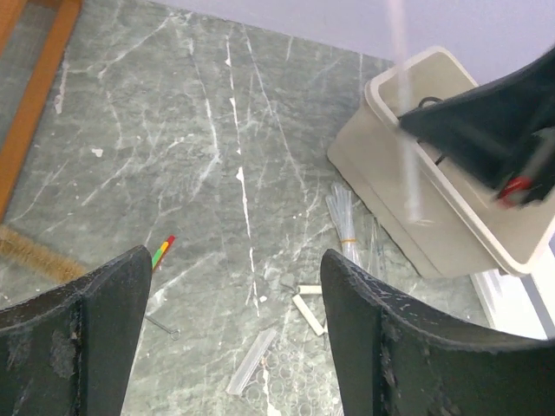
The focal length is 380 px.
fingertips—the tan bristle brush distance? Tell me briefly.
Close to 29.3 centimeters.
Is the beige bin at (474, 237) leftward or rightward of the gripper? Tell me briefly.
Right, that's it.
